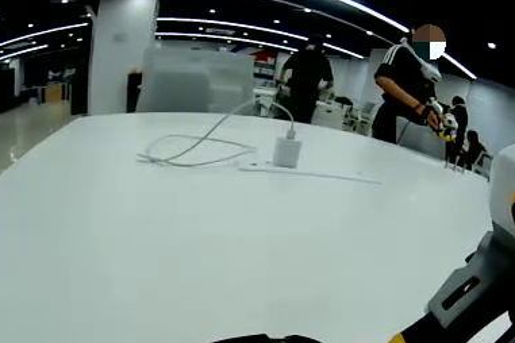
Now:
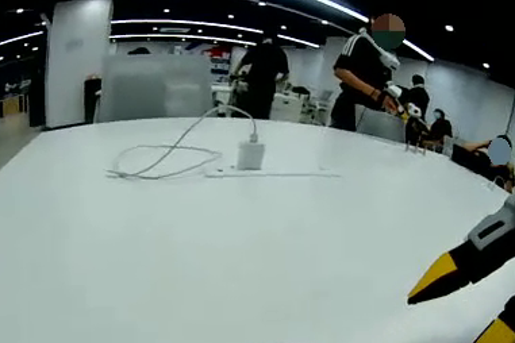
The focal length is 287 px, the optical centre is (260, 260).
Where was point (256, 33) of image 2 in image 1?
[301, 39]
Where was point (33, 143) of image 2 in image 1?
[68, 126]
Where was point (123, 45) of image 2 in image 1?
[169, 43]
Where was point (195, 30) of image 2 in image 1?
[240, 33]
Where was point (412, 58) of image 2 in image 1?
[455, 75]
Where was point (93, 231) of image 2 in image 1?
[115, 210]
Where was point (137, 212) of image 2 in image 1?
[162, 196]
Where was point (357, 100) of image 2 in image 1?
[399, 112]
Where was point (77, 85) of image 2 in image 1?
[121, 78]
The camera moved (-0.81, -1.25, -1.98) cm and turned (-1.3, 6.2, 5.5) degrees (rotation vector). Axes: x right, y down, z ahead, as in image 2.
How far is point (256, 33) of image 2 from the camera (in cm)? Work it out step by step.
Match in image 1: (301, 39)
Lens distortion: too large to triangulate
Depth by eye ≈ 479.8 cm
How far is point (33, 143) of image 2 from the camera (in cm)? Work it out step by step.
Match in image 1: (68, 126)
Lens distortion: too large to triangulate
Depth by eye ≈ 61.1 cm
